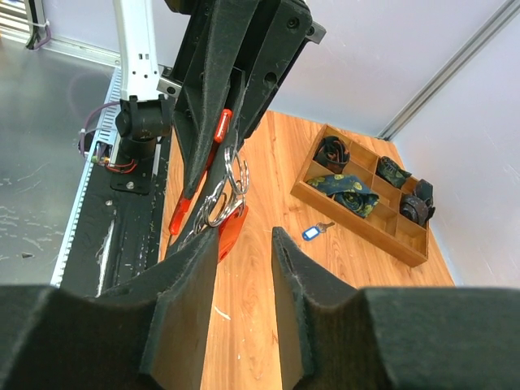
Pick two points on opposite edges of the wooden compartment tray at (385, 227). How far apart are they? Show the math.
Physical size ≈ 35.2 cm
Opposite edges: (307, 157), (427, 232)
Apparent size = √((427 - 307)² + (232 - 157)²) = 142 px
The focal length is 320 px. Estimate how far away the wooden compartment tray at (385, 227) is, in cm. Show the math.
Distance = focal length × physical size / apparent size = 320 × 35.2 / 142 = 79.3 cm
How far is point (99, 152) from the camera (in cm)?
61.1
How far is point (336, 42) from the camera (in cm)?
80.7
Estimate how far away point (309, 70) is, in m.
0.863
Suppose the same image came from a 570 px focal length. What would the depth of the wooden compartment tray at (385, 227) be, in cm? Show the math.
Distance = focal length × physical size / apparent size = 570 × 35.2 / 142 = 141.3 cm
